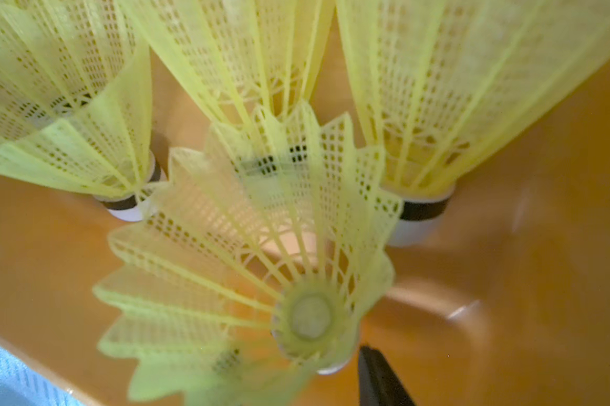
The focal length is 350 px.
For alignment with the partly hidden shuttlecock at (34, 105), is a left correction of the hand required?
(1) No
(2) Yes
2
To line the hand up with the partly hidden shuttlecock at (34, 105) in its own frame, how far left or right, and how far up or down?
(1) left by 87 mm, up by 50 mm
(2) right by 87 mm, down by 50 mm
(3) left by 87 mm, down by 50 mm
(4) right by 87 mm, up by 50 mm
1
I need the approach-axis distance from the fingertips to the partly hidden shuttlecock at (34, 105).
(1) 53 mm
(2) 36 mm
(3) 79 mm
1
